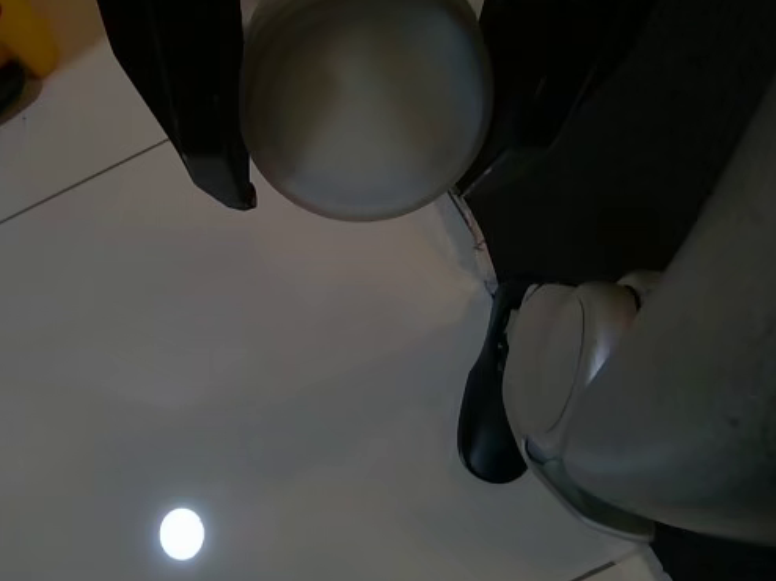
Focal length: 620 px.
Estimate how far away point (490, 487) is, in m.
0.550
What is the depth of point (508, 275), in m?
0.584
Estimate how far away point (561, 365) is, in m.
0.264
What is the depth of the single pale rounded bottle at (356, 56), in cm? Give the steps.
Actual span ≈ 3.2 cm
Opposite edges: (244, 59), (488, 54)
Apparent span = √((488 − 244)² + (59 − 54)²) = 244 px
Depth = focal length × actual span / apparent span = 620 × 3.2 / 244 = 8.1 cm
